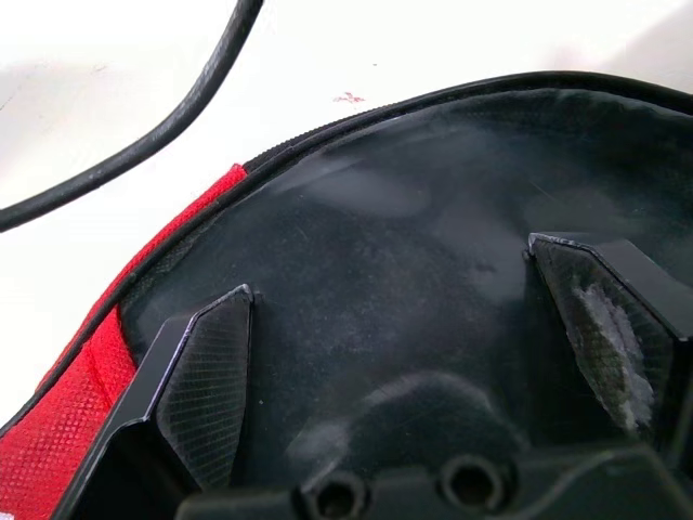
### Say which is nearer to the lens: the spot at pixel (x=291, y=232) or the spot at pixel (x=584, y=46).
The spot at pixel (x=291, y=232)

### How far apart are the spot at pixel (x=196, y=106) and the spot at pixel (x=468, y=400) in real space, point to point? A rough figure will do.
~112 mm

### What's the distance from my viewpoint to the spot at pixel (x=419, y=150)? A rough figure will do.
~120 mm

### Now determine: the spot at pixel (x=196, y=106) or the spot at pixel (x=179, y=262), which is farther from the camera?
The spot at pixel (x=196, y=106)

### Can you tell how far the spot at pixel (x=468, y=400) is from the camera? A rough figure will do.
~90 mm

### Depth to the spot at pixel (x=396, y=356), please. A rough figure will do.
~96 mm

